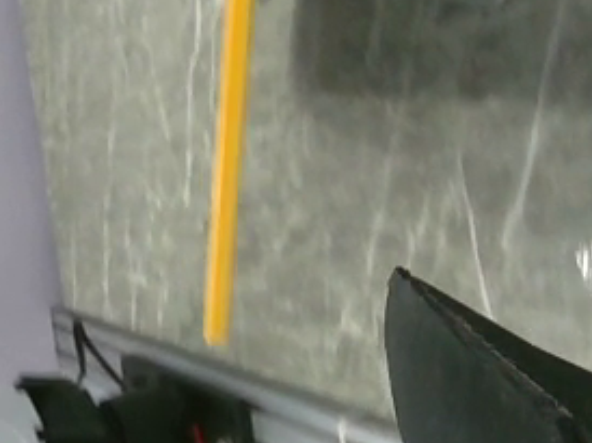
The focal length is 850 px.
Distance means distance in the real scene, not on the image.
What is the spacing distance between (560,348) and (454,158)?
98 millimetres

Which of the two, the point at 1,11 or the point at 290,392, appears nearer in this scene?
the point at 290,392

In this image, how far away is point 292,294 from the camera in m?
0.550

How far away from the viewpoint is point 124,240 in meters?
0.749

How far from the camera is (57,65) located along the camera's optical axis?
805 millimetres

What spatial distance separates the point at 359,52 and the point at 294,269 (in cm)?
15.0

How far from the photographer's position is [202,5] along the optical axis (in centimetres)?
57.3

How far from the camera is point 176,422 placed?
2.182 ft

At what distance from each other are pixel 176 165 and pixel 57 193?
27.1 centimetres

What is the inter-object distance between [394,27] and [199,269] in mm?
275

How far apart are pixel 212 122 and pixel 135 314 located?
0.805ft

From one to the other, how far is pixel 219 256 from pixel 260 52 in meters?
0.311

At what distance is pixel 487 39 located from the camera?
0.392 meters

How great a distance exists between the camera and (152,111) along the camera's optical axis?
660 mm

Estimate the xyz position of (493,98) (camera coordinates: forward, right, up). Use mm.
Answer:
(396, 87, 56)

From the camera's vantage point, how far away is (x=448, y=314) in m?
0.123

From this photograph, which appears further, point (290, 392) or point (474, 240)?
point (290, 392)

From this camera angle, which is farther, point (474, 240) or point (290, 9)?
point (290, 9)

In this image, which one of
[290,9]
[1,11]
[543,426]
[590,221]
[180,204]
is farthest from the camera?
[1,11]

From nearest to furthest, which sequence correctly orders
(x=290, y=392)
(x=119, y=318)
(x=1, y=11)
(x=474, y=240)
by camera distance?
(x=474, y=240) → (x=290, y=392) → (x=119, y=318) → (x=1, y=11)

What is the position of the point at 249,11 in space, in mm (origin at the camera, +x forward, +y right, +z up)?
(211, -12, 52)

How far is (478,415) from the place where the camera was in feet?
0.356

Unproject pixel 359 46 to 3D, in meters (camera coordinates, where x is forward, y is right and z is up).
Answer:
(0.459, 0.033, 0.094)
